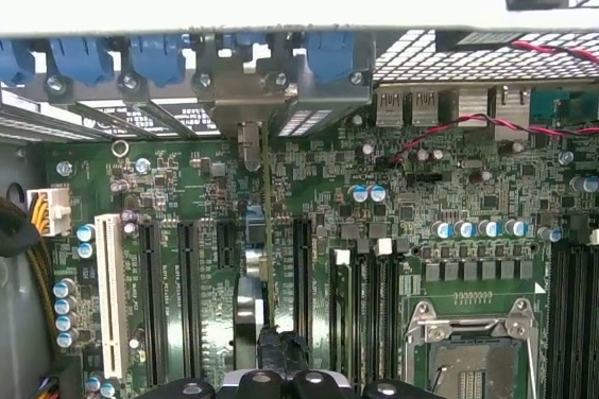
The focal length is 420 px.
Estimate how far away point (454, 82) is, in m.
0.186
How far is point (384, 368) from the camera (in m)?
0.233
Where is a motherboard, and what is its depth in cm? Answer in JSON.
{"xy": [409, 269], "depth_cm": 22.9}
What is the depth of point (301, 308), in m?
0.227
